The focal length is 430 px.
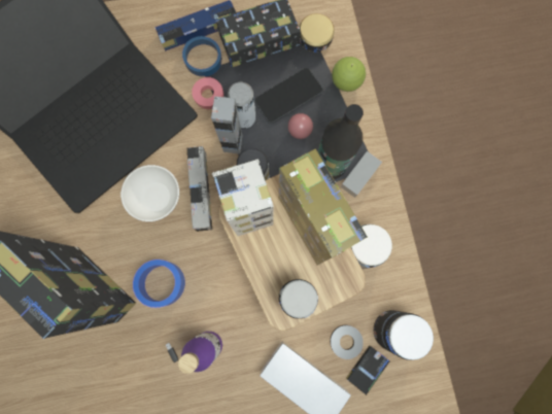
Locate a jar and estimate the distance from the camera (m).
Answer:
(403,334), 0.802 m

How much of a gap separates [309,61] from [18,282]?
0.772m

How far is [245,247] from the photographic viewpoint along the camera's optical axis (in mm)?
830

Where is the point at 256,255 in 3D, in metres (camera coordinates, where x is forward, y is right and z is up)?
(0.827, -0.036, -0.094)

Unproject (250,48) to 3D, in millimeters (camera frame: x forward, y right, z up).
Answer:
(1000, -57, 363)

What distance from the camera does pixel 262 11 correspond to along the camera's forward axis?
100.8cm

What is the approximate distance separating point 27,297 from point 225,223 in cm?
34.5

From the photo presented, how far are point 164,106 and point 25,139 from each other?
32.1 centimetres

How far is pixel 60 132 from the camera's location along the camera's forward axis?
3.292 ft

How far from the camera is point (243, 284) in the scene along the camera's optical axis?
0.953m

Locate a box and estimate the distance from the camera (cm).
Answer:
(199,188), 94.1 cm

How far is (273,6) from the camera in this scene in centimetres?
101.1

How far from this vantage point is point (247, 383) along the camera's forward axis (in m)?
0.915

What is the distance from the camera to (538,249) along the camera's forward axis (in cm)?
180.6

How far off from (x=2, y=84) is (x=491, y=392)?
6.290ft

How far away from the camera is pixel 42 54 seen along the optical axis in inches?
37.16
